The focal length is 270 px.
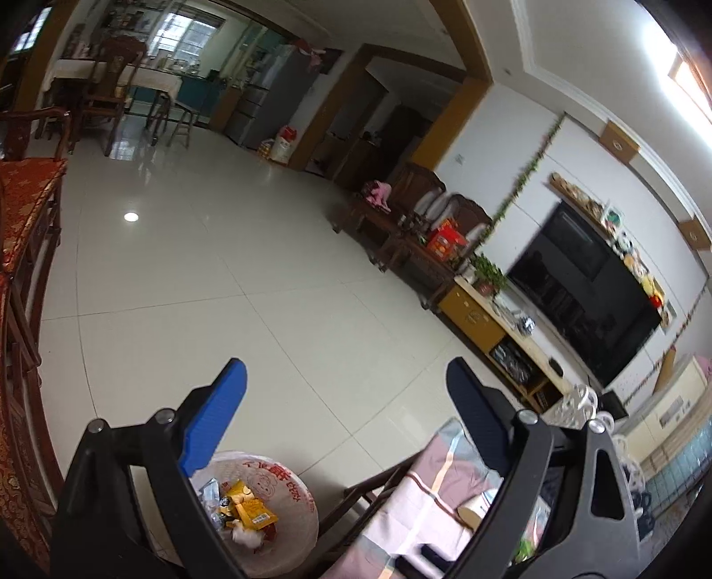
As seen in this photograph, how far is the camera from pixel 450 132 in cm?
244.7

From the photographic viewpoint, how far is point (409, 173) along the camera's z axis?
270.7 cm

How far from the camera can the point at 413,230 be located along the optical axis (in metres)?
2.426

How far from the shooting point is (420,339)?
189.3 cm

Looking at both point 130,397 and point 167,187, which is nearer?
point 130,397

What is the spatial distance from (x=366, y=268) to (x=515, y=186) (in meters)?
1.707

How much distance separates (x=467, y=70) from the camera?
2114 mm

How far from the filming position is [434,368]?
168.8 centimetres

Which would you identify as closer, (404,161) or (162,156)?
(162,156)

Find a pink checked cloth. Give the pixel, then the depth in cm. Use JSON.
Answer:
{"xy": [427, 490], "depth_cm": 38.9}

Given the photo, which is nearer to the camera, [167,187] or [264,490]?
[264,490]

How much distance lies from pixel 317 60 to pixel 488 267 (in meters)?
3.854

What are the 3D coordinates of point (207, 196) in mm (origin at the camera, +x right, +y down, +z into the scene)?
(-1078, -704, 1871)

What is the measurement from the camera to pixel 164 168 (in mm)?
1832

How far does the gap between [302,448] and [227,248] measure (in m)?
1.194

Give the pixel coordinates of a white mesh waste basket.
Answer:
(285, 526)

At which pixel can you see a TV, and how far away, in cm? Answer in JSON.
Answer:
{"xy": [579, 285], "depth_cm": 181.5}

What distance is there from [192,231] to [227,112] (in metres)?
3.369

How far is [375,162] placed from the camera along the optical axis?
450.8 centimetres

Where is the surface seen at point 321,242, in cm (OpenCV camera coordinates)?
(-20.5, -37.7, 229.5)
